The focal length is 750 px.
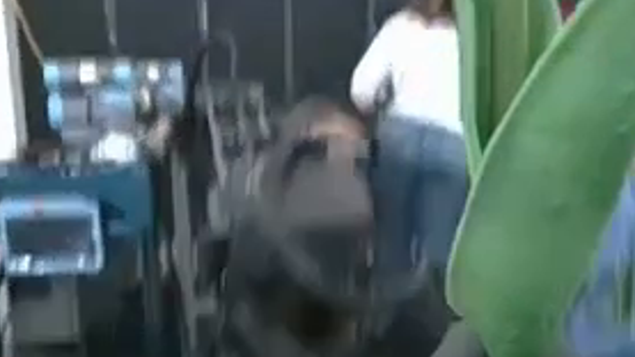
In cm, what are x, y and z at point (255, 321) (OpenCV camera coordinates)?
(-2.9, 7.0, 36.3)

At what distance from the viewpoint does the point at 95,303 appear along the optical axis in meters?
2.749

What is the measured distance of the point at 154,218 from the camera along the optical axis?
8.743 feet

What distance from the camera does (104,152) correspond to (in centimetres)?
266.5

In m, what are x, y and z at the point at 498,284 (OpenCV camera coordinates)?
(0.022, 0.013, 0.087)

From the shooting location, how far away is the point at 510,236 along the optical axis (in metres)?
0.085

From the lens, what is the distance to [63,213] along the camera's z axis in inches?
99.63

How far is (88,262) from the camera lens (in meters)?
2.568

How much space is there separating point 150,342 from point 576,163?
285.0cm

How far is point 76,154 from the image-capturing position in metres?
2.710

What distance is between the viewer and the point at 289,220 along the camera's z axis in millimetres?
334

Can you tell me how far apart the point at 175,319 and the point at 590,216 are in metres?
2.818

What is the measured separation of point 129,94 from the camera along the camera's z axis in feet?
8.880

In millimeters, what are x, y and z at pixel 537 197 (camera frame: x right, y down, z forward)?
(26, 2, 83)
